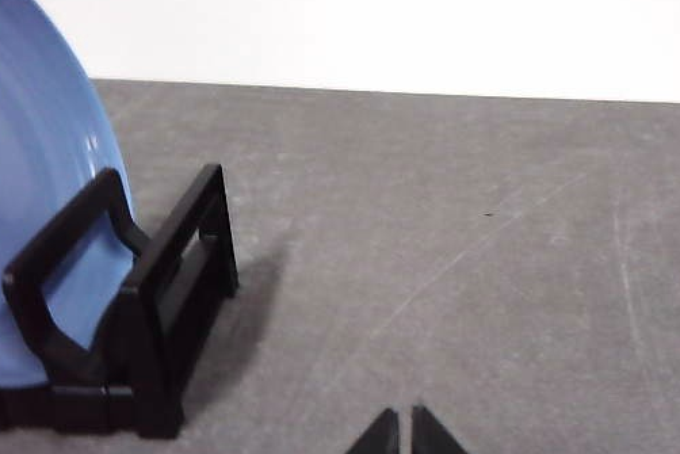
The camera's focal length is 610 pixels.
(1) How far is the blue plate near <27, 216> beyond where the jaws currently end, along the gripper axis? Report lengths in centimetres. A rough figure will do.
Solution: 19
(2) so is the blue plate near <27, 216> left of the tool tip or what
Yes or no?
Solution: yes
